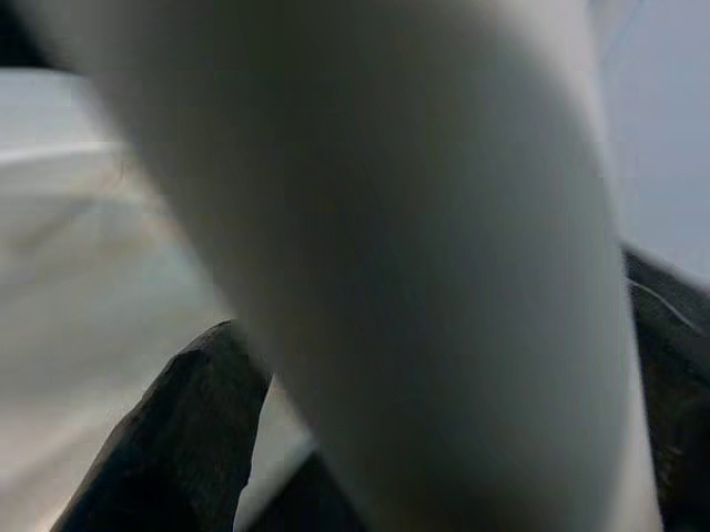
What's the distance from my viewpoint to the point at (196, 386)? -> 7.1 centimeters
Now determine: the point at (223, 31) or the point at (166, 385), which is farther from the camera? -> the point at (223, 31)
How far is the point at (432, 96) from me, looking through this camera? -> 7.3 centimeters
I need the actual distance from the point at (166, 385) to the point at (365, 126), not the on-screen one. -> 5.1 centimeters
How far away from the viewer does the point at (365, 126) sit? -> 7.1 centimeters
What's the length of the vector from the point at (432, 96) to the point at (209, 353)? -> 5.7 centimeters
